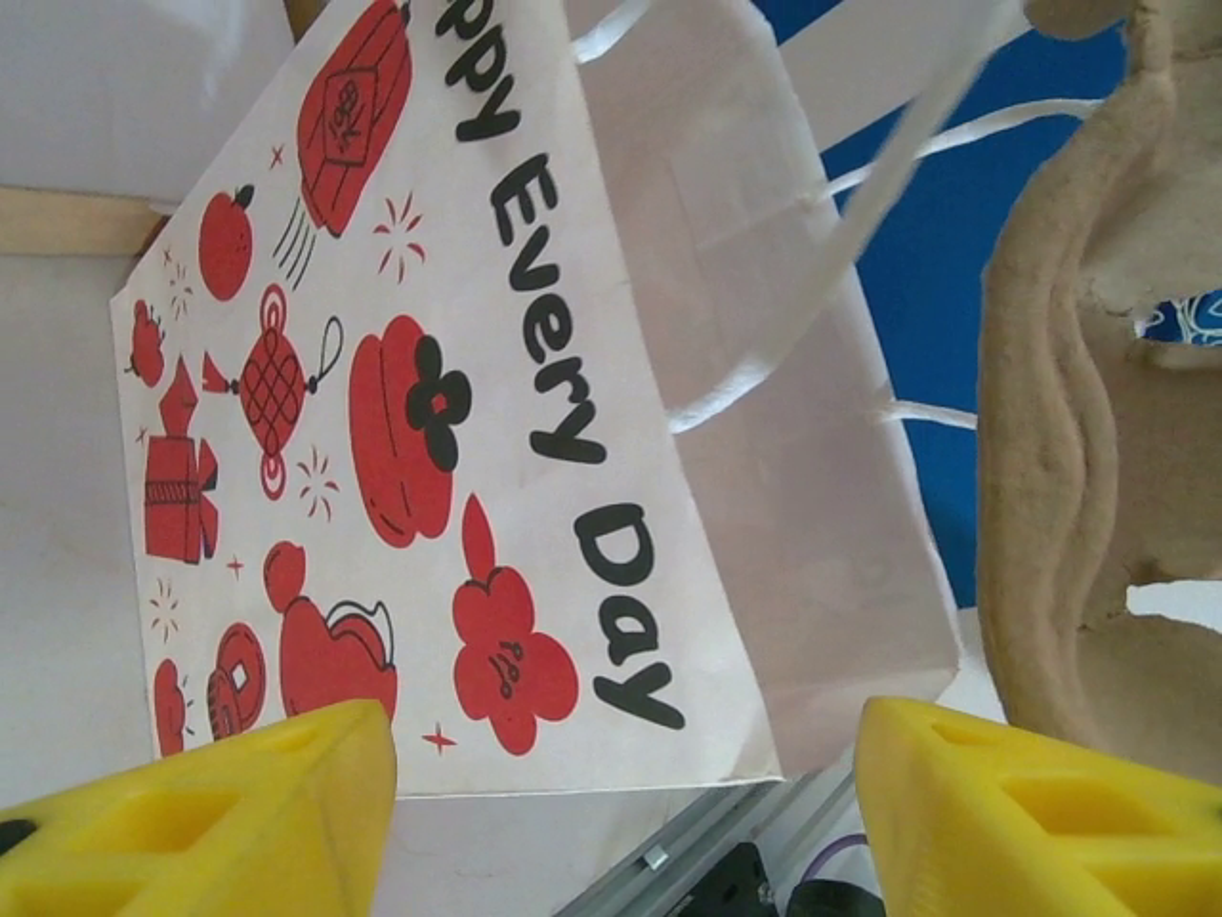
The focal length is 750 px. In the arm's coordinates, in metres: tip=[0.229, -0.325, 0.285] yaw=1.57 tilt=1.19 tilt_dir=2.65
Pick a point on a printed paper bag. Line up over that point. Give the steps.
Printed paper bag: at (382, 402)
Spot straight below the gripper: (22, 826)
Offset right in the image ≈ 0.001 m
Offset up in the image ≈ 0.083 m
Image right, in the arm's axes = (cos(yaw), sin(yaw)) = (cos(1.57), sin(1.57)) = (0.001, 1.000)
Image up, in the arm's axes = (-sin(yaw), cos(yaw)) = (-1.000, 0.001)
Move = offset right × image right + offset up × image up = 0.001 × (0.001, 1.000) + 0.083 × (-1.000, 0.001) = (-0.083, 0.001) m
New position = tip + move = (0.229, -0.325) + (-0.083, 0.001) = (0.146, -0.324) m
Length of the move = √((-0.083)² + 0.001²) = 0.083 m
Lined up before the move (within 0.02 m)? 0.083 ≥ 0.02, so no
